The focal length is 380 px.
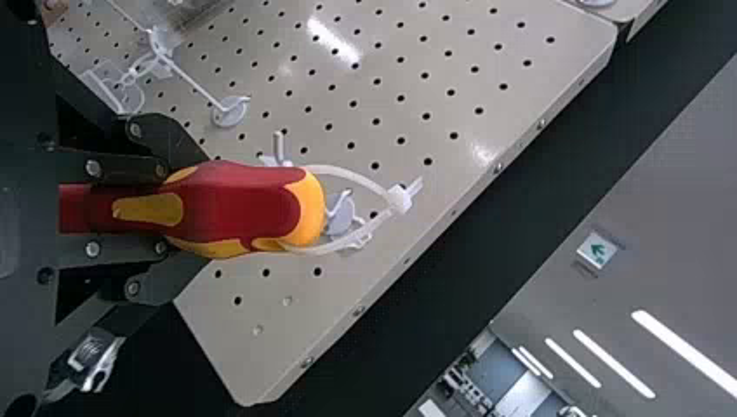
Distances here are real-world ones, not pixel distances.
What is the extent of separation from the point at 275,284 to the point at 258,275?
0.02 m

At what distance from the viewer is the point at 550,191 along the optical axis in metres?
0.29

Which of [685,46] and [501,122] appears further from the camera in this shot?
[685,46]

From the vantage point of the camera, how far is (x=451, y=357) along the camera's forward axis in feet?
0.88

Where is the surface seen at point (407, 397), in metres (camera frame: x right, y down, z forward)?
(0.023, 0.134, 0.264)

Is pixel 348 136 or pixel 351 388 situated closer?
pixel 351 388

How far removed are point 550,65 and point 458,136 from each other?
94mm

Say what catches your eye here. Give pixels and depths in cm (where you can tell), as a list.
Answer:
- screwdriver (252, 207)
- pegboard (452, 79): 31.0 cm

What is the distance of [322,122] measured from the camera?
1.058 feet

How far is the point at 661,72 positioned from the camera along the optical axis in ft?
1.03

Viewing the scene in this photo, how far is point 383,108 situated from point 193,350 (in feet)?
0.80

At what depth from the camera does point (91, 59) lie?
0.43 metres

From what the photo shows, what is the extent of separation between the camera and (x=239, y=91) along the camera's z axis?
35.8 centimetres

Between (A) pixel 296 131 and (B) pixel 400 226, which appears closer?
(B) pixel 400 226

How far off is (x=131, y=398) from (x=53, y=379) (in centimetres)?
11.0

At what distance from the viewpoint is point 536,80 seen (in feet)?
0.96

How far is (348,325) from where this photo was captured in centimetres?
27.3

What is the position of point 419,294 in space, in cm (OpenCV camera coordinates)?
(3.4, 6.6, 28.6)
